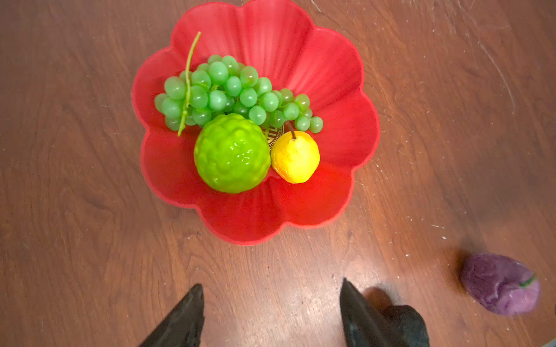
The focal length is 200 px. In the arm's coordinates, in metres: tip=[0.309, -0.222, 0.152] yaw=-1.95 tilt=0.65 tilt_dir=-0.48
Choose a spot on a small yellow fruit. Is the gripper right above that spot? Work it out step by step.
Small yellow fruit: at (295, 158)
Spot straight below the gripper: (263, 246)
Offset right in the picture ≈ 0.032 m
Offset up in the picture ≈ 0.088 m
Picture right, in the arm's axes = (cos(yaw), sin(yaw)) = (cos(-1.95), sin(-1.95)) = (-0.370, -0.929)
Picture up, in the arm's axes = (-sin(yaw), cos(yaw)) = (0.929, -0.370)
Move = offset right * picture right + offset up * picture up = 0.032 * (-0.370, -0.929) + 0.088 * (0.929, -0.370) = (0.070, -0.062) m
Goal = tip + move = (0.309, -0.222) + (0.070, -0.062) = (0.379, -0.284) m
Length of the move = sqrt(0.070^2 + (-0.062)^2) = 0.094 m
Lined up (within 0.02 m)? 0.094 >= 0.02, so no
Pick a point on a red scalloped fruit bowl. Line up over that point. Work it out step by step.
Red scalloped fruit bowl: at (271, 32)
Spot straight below the gripper: (263, 246)
Offset right in the picture ≈ 0.007 m
Offset up in the picture ≈ 0.246 m
Picture right, in the arm's axes = (cos(yaw), sin(yaw)) = (cos(-1.95), sin(-1.95)) = (-0.370, -0.929)
Picture up, in the arm's axes = (-sin(yaw), cos(yaw)) = (0.929, -0.370)
Move = offset right * picture right + offset up * picture up = 0.007 * (-0.370, -0.929) + 0.246 * (0.929, -0.370) = (0.226, -0.098) m
Goal = tip + move = (0.309, -0.222) + (0.226, -0.098) = (0.535, -0.320) m
Length of the move = sqrt(0.226^2 + (-0.098)^2) = 0.246 m
Lined up already (within 0.02 m)? 0.246 >= 0.02, so no
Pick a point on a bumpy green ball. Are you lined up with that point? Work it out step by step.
Bumpy green ball: at (232, 153)
Spot straight below the gripper: (263, 246)
Offset right in the picture ≈ -0.031 m
Offset up in the picture ≈ 0.086 m
Picture right, in the arm's axes = (cos(yaw), sin(yaw)) = (cos(-1.95), sin(-1.95)) = (-0.370, -0.929)
Picture up, in the arm's axes = (-sin(yaw), cos(yaw)) = (0.929, -0.370)
Move = offset right * picture right + offset up * picture up = -0.031 * (-0.370, -0.929) + 0.086 * (0.929, -0.370) = (0.091, -0.003) m
Goal = tip + move = (0.309, -0.222) + (0.091, -0.003) = (0.400, -0.225) m
Length of the move = sqrt(0.091^2 + (-0.003)^2) = 0.091 m
Lined up (within 0.02 m)? 0.091 >= 0.02, so no
